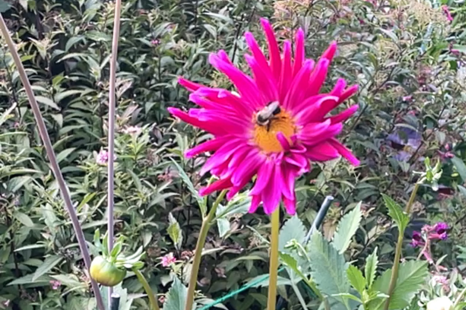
Estimate the camera's range to the pink dahlia flower at (269, 121). Roughly is fine.
approximately 67 cm
I want to know how far the spot at pixel (372, 156) is from the camera. Roughly is fine.
approximately 132 cm
Find the depth of the spot at pixel (302, 143). Roughly is fine.
approximately 66 cm
Would you say the spot at pixel (250, 25) or the spot at pixel (262, 81) is farther from the camera?
the spot at pixel (250, 25)
What's the straight distance from the pink dahlia flower at (269, 121) over to the spot at pixel (302, 143)? Roughly is fine.
approximately 3 cm
